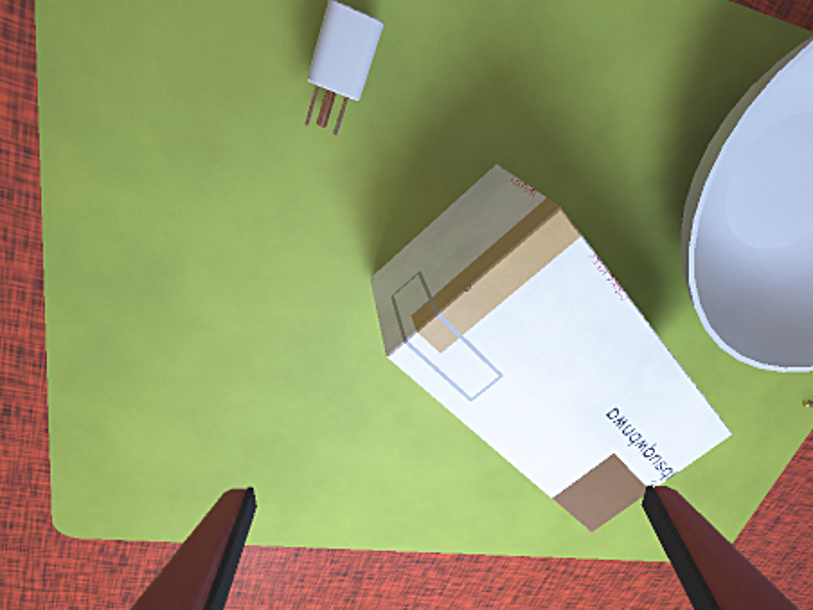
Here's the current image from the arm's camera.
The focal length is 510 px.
Query: Where is the box at (542, 351) left-right relative to the gripper fingers, and how far in centimetres?
Result: right by 4.8
Query: Where is the plug at (342, 58) left-right relative to the gripper fingers, and how far in centimetres?
Result: left by 3.6
Query: Where is pixel (220, 18) left-right relative to the gripper fingers, and how far in centimetres?
Result: left by 9.0
Query: Where is pixel (626, 502) left-right relative to the gripper fingers, and how far in centimetres?
Result: right by 10.6
